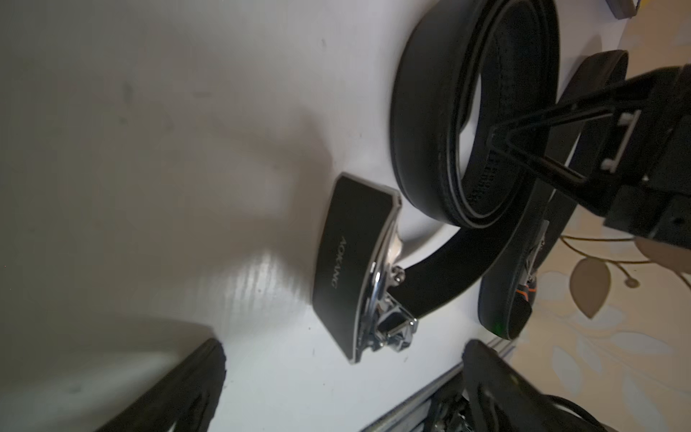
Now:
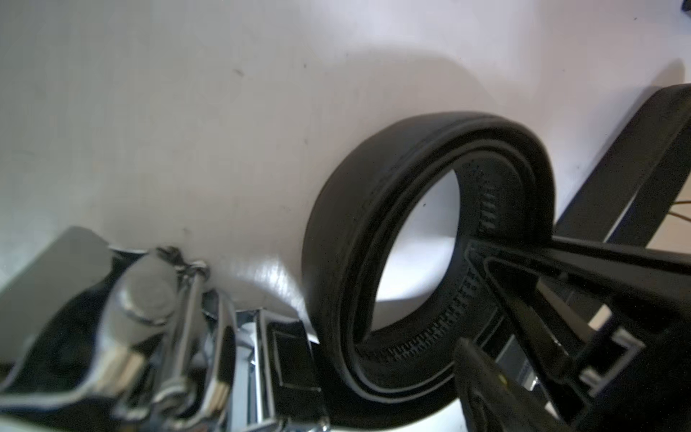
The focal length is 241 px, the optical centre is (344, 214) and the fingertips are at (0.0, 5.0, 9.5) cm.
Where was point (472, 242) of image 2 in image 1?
[493, 129]
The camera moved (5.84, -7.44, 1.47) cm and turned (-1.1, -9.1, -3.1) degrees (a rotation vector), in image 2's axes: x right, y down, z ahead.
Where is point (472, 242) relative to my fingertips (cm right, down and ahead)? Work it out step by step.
In image 1: (493, 129)
Lens distortion: small
Without the rotation = (493, 129) rotated by (1.1, 9.1, 3.1) degrees = (559, 123)
Parallax in y = 123 - 242 = -119 px
Pixels from centre = 123 - 214 = -91 px
Depth = (focal length · move down - pixels from centre · move ahead) / parallax = (241 · (-7.44) - (-91) · 1.47) / (-119) = (-1793.04 - (-133.77)) / (-119) = -1659.27 / (-119) = 13.9 cm
Right of the camera = (x - centre x) · depth / focal length = (472 - 344) · 13.9 / 241 = 7.4 cm
Down from the camera = (y - centre y) · depth / focal length = (242 - 214) · 13.9 / 241 = 1.6 cm
From the fingertips = (right, down, depth) - fingertips = (7.4, 1.6, 13.9) - (0.0, 5.0, 9.5) = (7.4, -3.4, 4.4) cm
Between the fingers? no
